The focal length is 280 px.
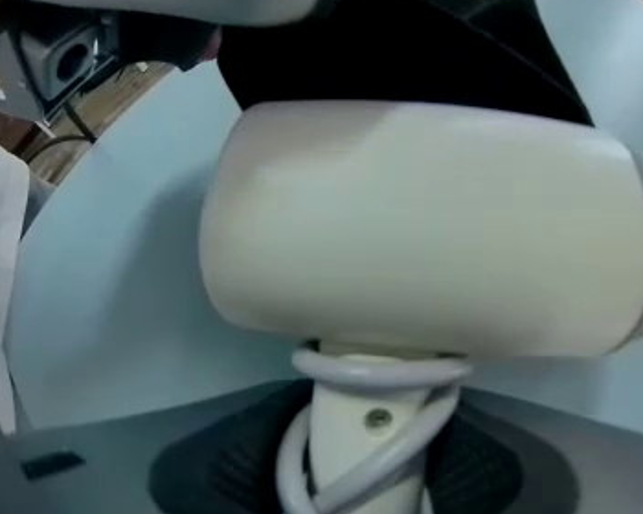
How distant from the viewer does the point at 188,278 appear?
170 millimetres

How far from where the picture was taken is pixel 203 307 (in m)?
0.16

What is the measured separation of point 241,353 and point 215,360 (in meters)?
0.02

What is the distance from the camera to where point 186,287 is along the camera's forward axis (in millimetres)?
168

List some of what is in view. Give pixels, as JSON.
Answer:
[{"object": "handle", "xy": [366, 458]}]

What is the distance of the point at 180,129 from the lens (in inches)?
8.53

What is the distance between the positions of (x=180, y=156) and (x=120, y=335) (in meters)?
0.14

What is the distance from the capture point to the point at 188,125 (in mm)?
216

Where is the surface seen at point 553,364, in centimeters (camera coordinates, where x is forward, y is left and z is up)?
(11.4, -12.4, -6.1)

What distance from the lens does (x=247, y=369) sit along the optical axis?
14.6 centimetres

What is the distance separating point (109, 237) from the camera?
19.5 cm

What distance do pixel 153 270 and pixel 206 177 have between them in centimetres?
7.4

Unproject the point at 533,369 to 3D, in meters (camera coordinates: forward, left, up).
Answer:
(0.117, -0.111, -0.063)

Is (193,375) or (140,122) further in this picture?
(140,122)

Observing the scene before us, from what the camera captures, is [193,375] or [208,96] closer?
[193,375]

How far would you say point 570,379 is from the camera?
0.357 ft

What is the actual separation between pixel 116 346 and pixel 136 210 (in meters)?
0.10
